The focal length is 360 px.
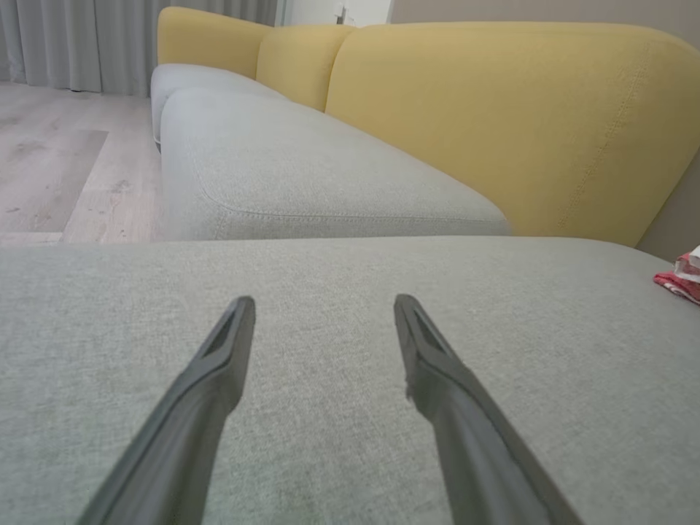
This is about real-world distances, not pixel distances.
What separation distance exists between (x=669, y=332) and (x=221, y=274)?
31.9cm

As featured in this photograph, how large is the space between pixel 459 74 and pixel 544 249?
23.99 inches

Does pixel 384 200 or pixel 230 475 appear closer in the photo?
pixel 230 475

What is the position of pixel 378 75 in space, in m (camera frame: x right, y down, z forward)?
(0.088, -0.584, 1.143)

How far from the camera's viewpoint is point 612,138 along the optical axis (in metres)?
0.600

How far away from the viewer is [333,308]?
0.200 meters

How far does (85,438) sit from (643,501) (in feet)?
0.655

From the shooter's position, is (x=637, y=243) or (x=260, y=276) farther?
(x=637, y=243)

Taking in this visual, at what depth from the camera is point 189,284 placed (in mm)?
198

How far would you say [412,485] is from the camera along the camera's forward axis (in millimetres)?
117

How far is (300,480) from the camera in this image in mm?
109

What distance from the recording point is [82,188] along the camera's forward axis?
3.710ft

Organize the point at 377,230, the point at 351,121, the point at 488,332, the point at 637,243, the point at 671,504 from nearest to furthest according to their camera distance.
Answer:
the point at 671,504 < the point at 488,332 < the point at 377,230 < the point at 637,243 < the point at 351,121

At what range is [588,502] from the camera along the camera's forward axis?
12.6cm

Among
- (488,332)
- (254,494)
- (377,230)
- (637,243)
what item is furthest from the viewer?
(637,243)

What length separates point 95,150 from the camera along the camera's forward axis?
147.9 centimetres

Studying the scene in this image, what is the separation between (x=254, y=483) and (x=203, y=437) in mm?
54

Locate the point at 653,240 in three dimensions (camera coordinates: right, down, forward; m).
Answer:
(0.641, -0.047, 0.786)

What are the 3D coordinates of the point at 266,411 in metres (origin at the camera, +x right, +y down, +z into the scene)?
(-0.031, 0.056, 0.129)

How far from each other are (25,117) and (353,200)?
87.52 inches

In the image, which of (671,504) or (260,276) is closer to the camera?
(671,504)

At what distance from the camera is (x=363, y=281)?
23.9 centimetres

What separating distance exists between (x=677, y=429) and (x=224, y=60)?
2.727 meters
